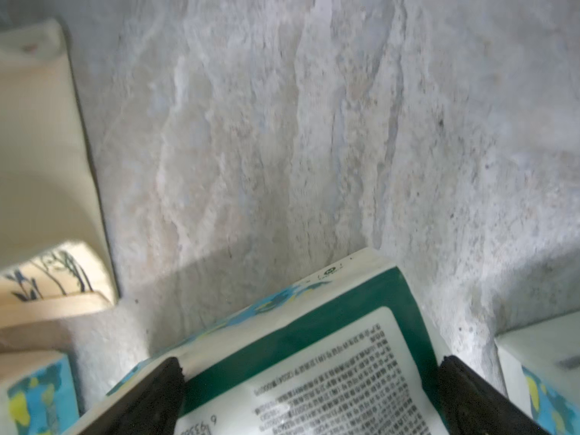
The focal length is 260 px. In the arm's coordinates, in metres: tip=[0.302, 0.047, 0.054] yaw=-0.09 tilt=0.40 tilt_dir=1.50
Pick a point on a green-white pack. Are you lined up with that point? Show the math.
Green-white pack: pixel (309, 354)
Going straight down, the gripper lands at: (307, 371)
Gap right in the picture ≈ 0.001 m
Gap up in the picture ≈ 0.012 m
Picture right, in the arm's axes = (cos(yaw), sin(yaw)) = (cos(-0.09), sin(-0.09)) = (0.996, -0.090)
Picture up, in the arm's axes = (-sin(yaw), cos(yaw)) = (0.090, 0.996)
Move = gap right × picture right + gap up × picture up = 0.001 × (0.996, -0.090) + 0.012 × (0.090, 0.996) = (0.002, 0.012) m
New position = tip + move = (0.302, 0.047) + (0.002, 0.012) = (0.304, 0.059) m
Distance to move = √(0.002² + 0.012²) = 0.012 m
Lined up (within 0.02 m)? 0.012 < 0.02, so yes
